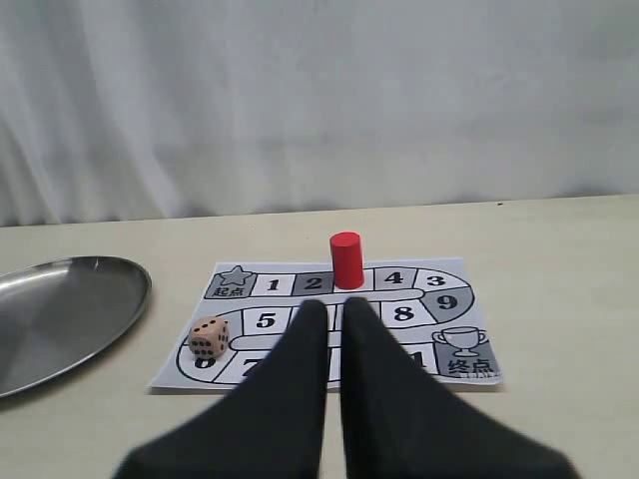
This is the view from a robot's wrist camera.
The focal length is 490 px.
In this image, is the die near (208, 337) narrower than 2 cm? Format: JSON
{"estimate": false}
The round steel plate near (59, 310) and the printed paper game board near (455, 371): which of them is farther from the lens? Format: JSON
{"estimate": "round steel plate"}
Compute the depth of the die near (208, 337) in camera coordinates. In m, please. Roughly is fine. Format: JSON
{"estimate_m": 0.45}
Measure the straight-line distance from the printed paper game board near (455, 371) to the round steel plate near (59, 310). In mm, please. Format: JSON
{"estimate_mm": 440}
